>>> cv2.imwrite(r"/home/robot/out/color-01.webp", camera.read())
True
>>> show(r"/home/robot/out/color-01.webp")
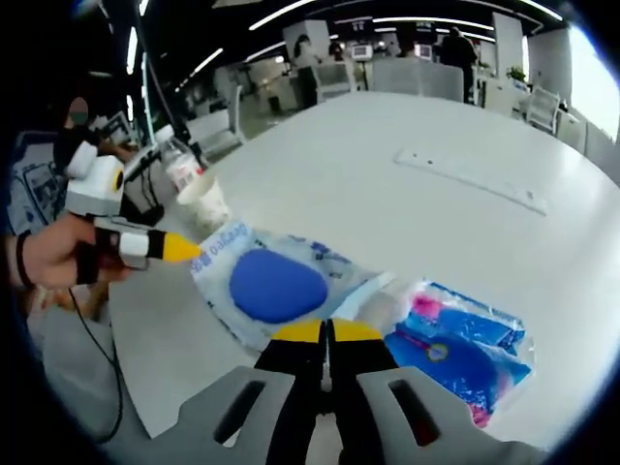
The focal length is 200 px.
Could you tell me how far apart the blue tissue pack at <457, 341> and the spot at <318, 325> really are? Approximately 11 centimetres.
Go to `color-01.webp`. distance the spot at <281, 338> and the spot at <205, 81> 509 centimetres
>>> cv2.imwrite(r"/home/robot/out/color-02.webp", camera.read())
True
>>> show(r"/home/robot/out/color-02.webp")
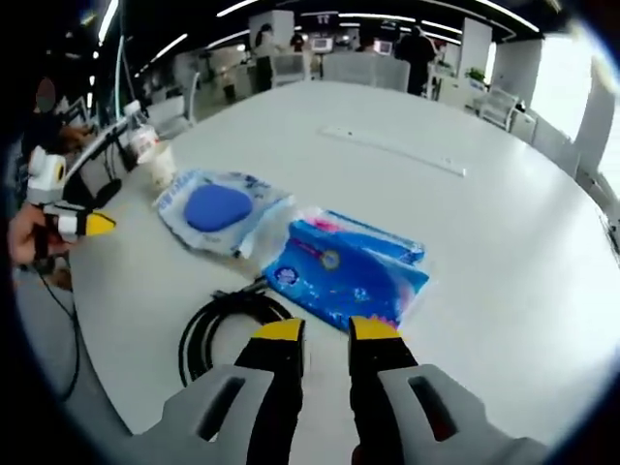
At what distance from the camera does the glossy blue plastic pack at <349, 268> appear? I'd say 18 centimetres.
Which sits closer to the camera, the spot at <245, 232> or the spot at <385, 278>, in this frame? The spot at <385, 278> is closer to the camera.
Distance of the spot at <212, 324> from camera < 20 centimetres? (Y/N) Y
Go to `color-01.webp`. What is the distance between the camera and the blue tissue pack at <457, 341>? About 11 centimetres.
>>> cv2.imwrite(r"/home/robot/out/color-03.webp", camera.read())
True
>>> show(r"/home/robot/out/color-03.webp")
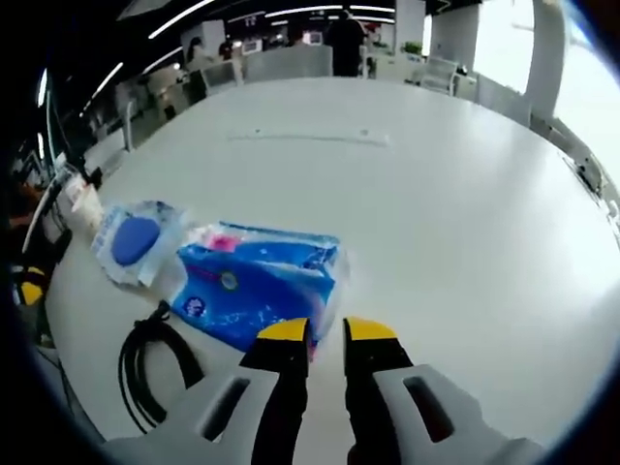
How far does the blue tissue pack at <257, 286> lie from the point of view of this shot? Around 16 centimetres.
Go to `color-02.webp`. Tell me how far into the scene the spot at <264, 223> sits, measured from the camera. I'd estimate 20 centimetres.
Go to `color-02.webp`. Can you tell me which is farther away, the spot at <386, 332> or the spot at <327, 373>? Probably the spot at <327, 373>.
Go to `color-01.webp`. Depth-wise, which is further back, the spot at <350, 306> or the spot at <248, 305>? I think the spot at <248, 305>.
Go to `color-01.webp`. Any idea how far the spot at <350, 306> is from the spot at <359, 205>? Approximately 16 centimetres.
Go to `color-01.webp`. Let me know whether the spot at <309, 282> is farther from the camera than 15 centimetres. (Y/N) Y
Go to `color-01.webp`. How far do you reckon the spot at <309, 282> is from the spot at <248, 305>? Looks like 6 centimetres.
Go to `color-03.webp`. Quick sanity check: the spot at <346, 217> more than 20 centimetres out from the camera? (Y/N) Y
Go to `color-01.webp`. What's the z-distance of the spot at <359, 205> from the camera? 27 centimetres.
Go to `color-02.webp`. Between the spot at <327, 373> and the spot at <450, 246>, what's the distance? Approximately 18 centimetres.
